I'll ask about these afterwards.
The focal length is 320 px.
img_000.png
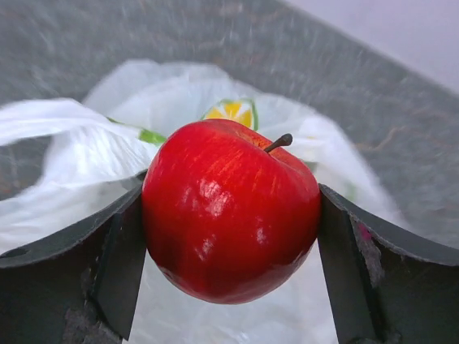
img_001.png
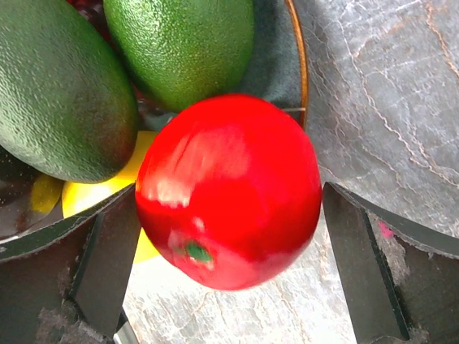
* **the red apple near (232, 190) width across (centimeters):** 7.0
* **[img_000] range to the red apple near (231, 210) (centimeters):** 10.8
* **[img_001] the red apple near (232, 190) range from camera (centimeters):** 10.6
